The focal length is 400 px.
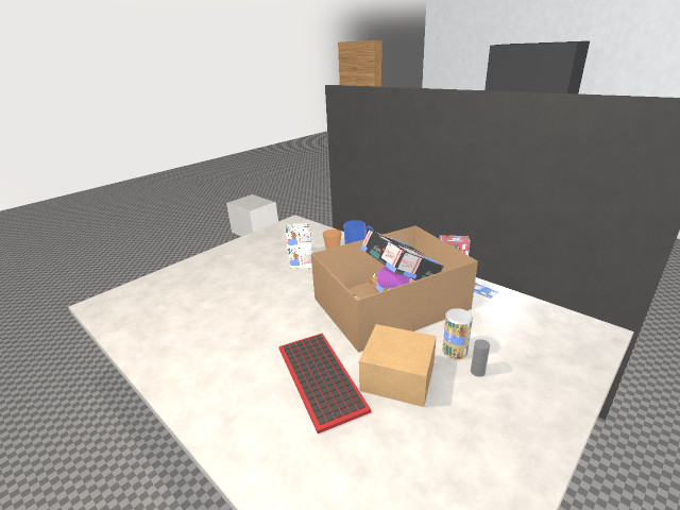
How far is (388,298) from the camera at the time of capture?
1048mm

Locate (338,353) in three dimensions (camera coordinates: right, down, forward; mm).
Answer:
(-4, 268, 1082)

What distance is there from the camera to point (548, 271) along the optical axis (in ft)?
4.889

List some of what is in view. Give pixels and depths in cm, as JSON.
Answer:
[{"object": "can", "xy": [457, 334], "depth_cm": 99.9}, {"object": "keyboard", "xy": [323, 383], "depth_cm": 96.7}, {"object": "box", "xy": [397, 364], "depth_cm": 89.8}, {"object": "cylinder", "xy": [479, 357], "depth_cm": 95.7}]

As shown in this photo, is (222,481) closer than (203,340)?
Yes

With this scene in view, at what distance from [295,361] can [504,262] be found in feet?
3.256

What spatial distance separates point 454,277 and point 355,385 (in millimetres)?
419

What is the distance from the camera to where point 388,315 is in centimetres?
107.4

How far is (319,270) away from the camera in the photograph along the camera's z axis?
1208mm

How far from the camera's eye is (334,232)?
1623mm

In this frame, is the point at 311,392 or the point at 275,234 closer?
the point at 311,392

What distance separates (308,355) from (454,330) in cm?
38.2

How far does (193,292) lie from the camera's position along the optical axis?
1.386 m

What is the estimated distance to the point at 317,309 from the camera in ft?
4.151

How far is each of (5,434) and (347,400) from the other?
1.601 meters

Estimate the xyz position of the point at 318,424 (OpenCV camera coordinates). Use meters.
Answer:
(-0.047, 0.369, 0.865)

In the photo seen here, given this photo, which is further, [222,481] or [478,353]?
[478,353]

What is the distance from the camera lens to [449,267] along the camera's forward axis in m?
1.270
